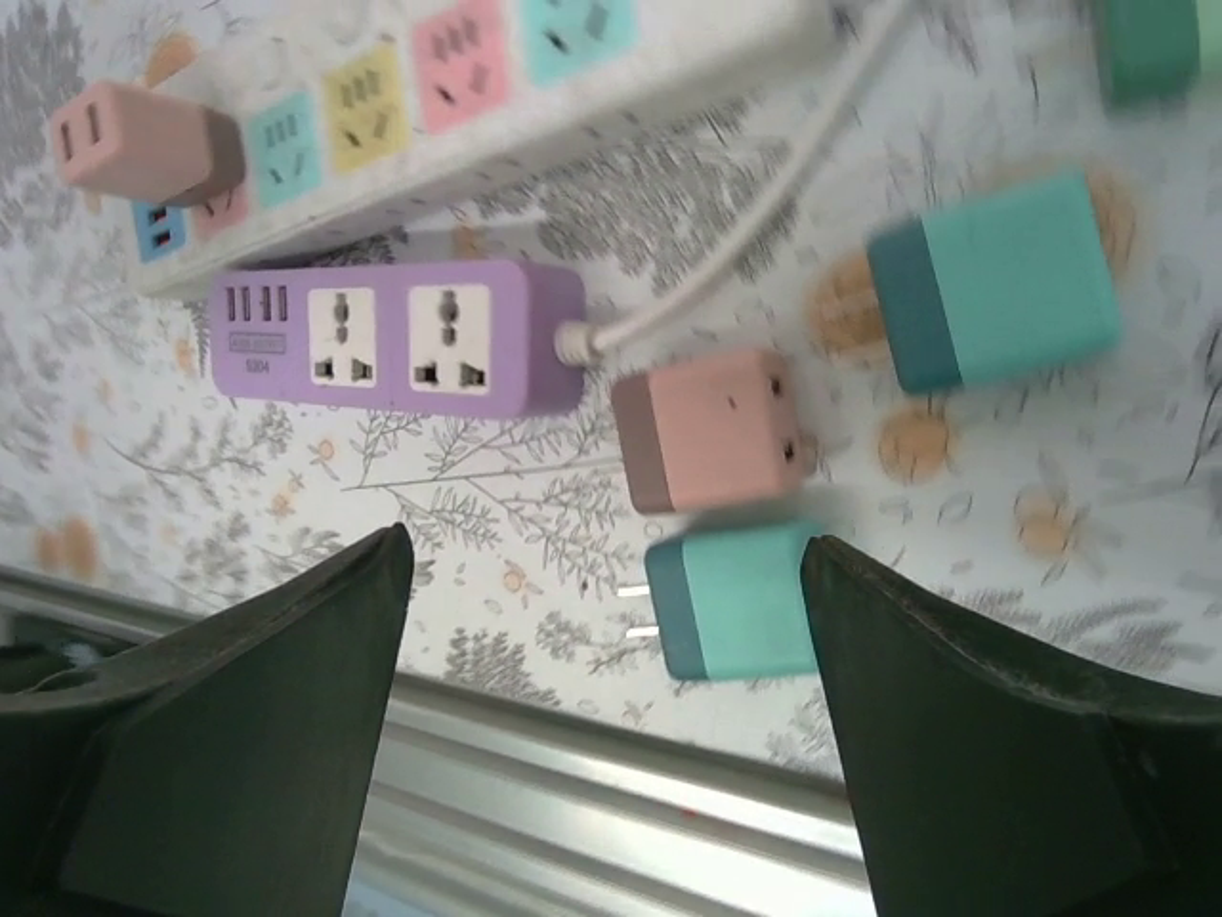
Prompt: If the purple plastic power strip seen at (x=401, y=341) slid into the loose pink block plug seen at (x=707, y=430), which way would the loose pink block plug seen at (x=707, y=430) get knocked from the camera's view, right or left?
(A) left
(B) right
Response: B

Prompt: Of right or left, which half of the picture contains the purple plastic power strip seen at (x=401, y=341)?
(A) right
(B) left
Response: B

Prompt: Turning the photo upside down by spinning it 180 degrees, on which side would the seated pink cube plug seen at (x=144, y=144) appear, left or right?
(A) right
(B) left
Response: A

Prompt: Is the seated pink cube plug seen at (x=144, y=144) closer to the right or left edge of the photo?
(A) right
(B) left
Response: B

